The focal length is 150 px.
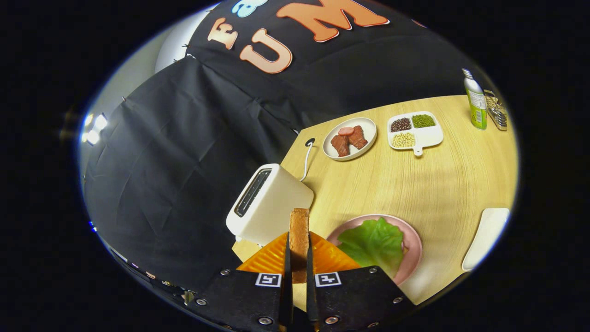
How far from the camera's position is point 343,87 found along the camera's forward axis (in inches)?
24.43

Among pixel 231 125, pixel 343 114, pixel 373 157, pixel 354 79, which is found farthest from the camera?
pixel 231 125

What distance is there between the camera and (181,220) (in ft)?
2.282

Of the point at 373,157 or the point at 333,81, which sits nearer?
the point at 373,157

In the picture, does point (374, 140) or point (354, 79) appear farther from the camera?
point (354, 79)

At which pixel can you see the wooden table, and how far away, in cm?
(415, 184), 25.1 cm

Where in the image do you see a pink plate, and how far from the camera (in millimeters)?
(412, 240), 169 millimeters

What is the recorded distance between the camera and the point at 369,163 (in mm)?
383

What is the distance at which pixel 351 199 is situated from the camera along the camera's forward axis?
1.153 ft

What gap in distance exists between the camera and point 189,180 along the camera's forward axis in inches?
29.74

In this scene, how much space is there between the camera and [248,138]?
1023 millimetres

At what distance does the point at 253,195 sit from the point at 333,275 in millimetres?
290

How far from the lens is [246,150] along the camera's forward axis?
99.3cm

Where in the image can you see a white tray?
(486, 235)

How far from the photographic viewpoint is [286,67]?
627mm

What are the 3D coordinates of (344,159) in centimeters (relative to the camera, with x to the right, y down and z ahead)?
(14.0, -4.4, 44.7)

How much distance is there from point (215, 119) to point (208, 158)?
31.1 cm

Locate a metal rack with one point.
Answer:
(497, 113)

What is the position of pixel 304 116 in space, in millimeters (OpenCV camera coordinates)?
(41, -475, 1064)

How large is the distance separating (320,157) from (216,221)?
0.796 meters

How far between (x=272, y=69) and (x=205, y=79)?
1.881ft

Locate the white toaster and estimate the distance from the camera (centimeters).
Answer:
(270,203), 32.9 centimeters

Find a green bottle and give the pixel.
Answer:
(476, 99)
